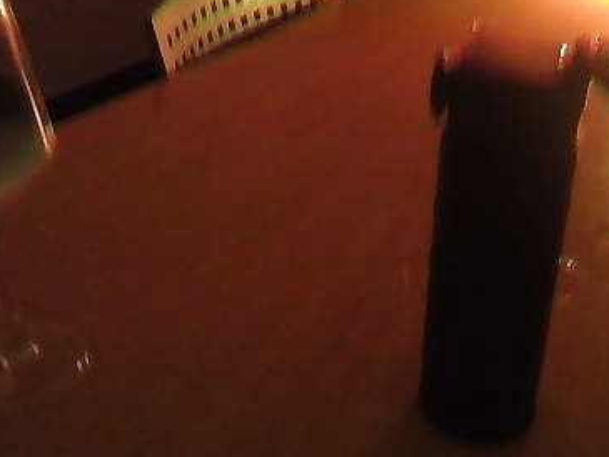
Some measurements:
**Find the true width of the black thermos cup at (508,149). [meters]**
The real width of the black thermos cup at (508,149) is roughly 0.062 m.

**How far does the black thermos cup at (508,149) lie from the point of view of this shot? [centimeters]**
In this image, the depth of the black thermos cup at (508,149) is roughly 33.3 cm.

